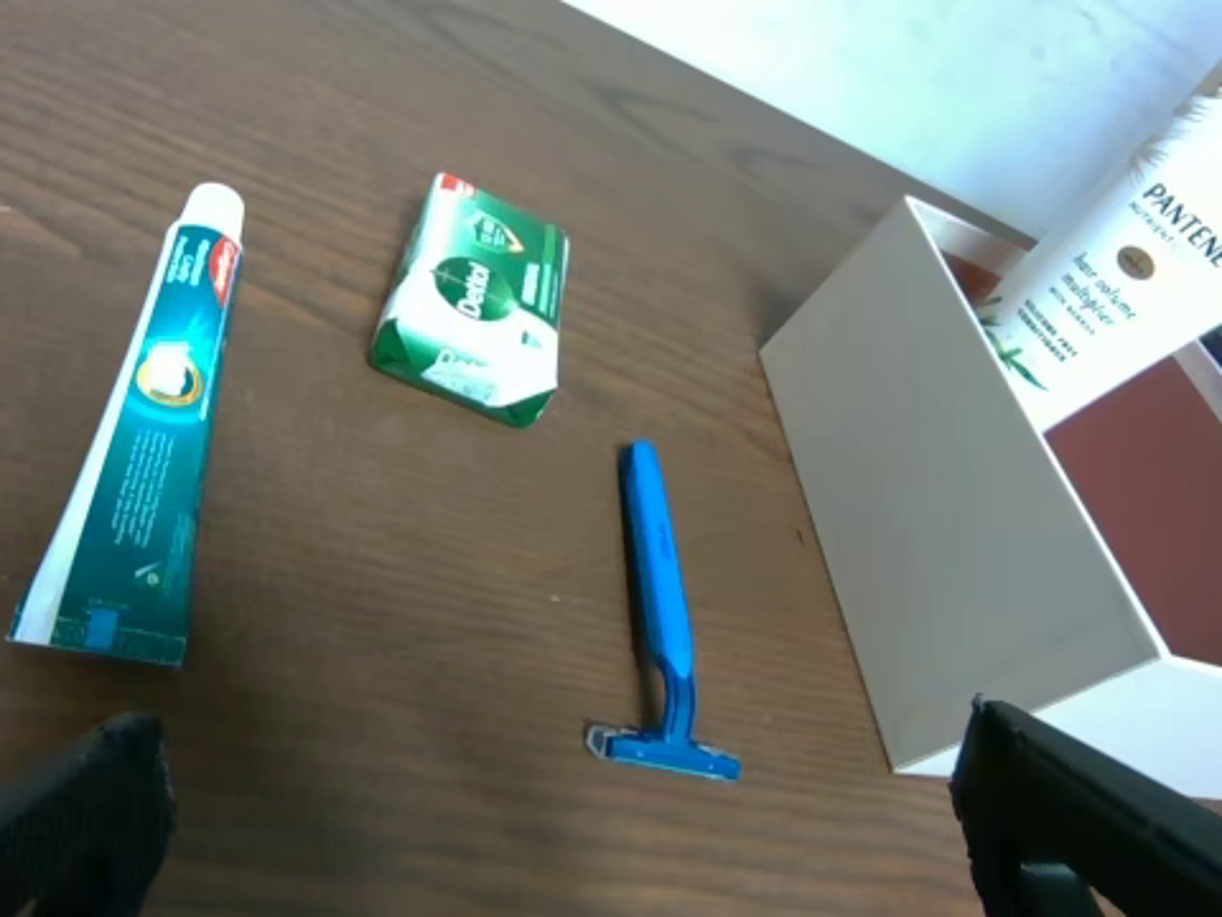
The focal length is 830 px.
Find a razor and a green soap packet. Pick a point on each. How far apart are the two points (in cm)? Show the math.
Razor: at (660, 750), depth ≈ 21.7 cm
Green soap packet: at (469, 329), depth ≈ 25.5 cm
Offset in the image plane ≈ 12.8 cm
Depth offset = 25.5 − 21.7 = 3.8 cm
Distance = √(offset in the image plane² + depth offset²) = √(12.8² + 3.8²) = 13.4 cm
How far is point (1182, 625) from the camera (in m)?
0.360
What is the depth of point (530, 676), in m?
0.225
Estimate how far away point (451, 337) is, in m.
0.252
